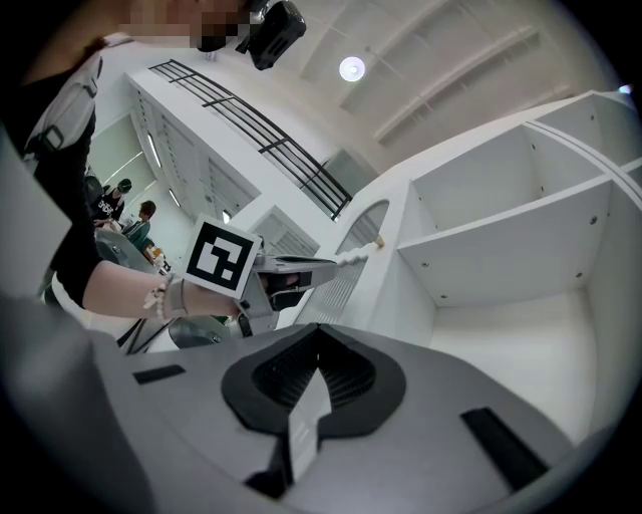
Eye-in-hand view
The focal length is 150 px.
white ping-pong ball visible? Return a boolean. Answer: False
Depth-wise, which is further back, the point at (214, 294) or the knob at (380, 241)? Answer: The knob at (380, 241).
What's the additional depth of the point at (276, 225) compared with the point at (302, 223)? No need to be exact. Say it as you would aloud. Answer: Fifty centimetres.
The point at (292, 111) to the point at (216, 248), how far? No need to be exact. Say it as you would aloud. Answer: Three hundred ninety-two centimetres.
